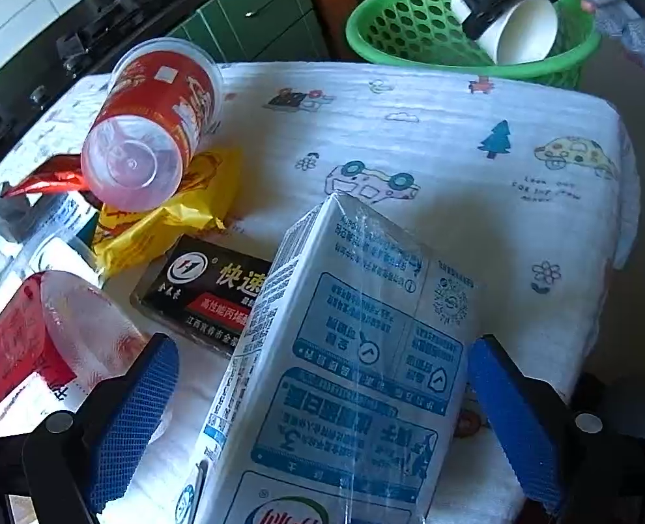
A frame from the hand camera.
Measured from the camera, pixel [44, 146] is 0.466 m away.
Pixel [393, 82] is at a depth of 0.271 m.
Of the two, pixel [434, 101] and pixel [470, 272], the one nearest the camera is pixel [470, 272].
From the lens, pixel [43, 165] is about 0.261 m away.
